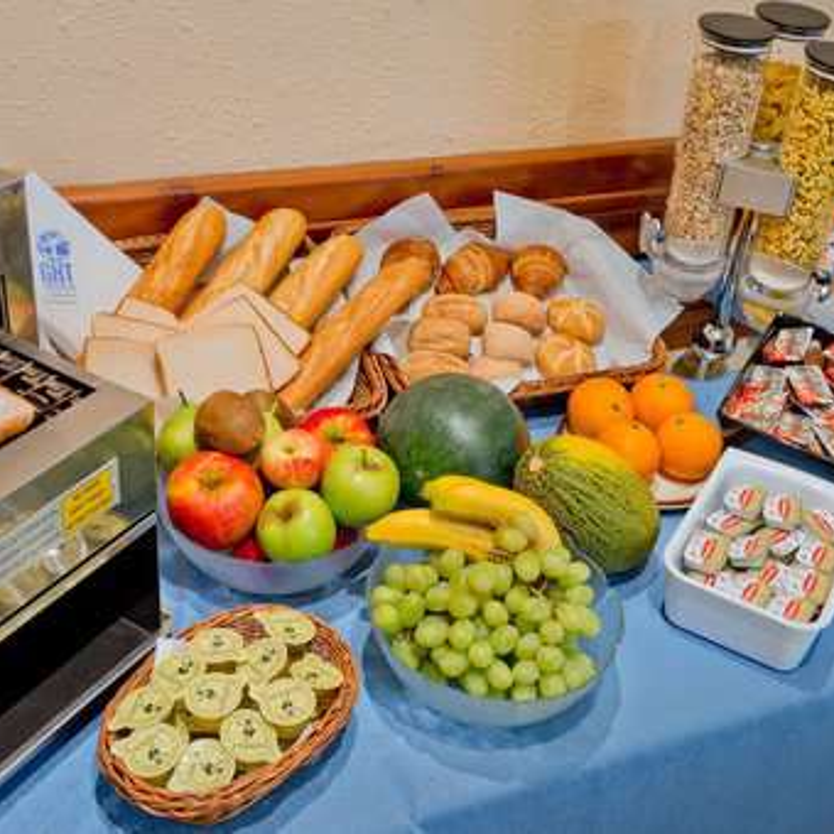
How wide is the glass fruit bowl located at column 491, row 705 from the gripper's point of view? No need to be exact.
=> around 0.2 m
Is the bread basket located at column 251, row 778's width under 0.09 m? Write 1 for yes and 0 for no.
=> 0
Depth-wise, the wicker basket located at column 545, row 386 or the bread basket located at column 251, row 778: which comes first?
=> the bread basket
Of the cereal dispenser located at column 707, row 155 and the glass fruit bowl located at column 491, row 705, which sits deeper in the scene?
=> the cereal dispenser
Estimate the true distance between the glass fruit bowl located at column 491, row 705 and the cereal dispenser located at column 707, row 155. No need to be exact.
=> around 0.8 m
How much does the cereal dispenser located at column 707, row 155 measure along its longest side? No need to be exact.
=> around 0.3 m
